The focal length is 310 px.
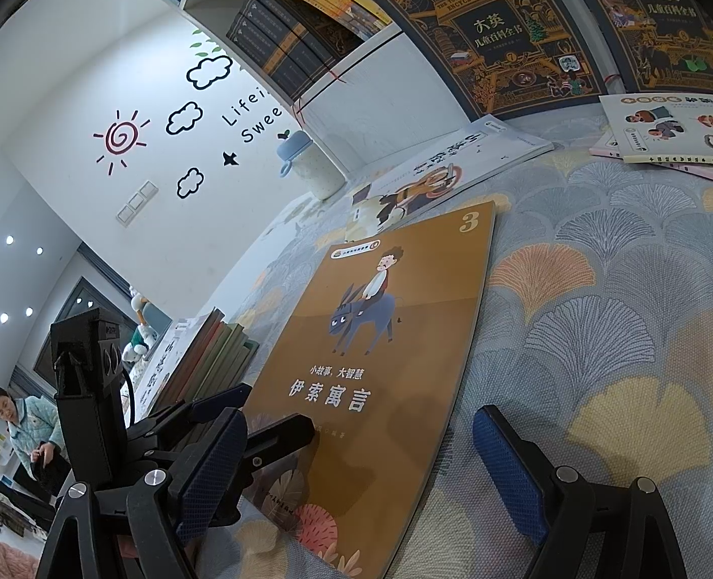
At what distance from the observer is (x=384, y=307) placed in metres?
0.19

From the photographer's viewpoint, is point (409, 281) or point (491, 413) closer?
point (491, 413)

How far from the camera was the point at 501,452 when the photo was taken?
79mm

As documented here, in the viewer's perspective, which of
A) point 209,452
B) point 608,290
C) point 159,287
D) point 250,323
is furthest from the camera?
point 159,287

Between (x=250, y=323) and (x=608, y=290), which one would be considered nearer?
(x=608, y=290)

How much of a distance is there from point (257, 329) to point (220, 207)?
57.05 inches

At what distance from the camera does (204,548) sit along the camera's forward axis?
0.14 metres

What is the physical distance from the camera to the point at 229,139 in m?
1.54

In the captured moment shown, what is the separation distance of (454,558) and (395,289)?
0.16 m

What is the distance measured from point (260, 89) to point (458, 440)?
6.971ft

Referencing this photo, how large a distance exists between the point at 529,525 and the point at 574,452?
0.04 metres

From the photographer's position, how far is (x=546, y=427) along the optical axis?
0.09m

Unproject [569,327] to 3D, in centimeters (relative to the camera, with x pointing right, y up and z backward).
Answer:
(9.0, -1.3, -10.8)

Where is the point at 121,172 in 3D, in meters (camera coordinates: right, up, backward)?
(-1.205, 0.655, -1.192)

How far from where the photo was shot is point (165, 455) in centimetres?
12.0

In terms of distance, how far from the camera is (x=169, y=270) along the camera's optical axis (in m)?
1.39

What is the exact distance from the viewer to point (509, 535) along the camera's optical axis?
0.223 ft
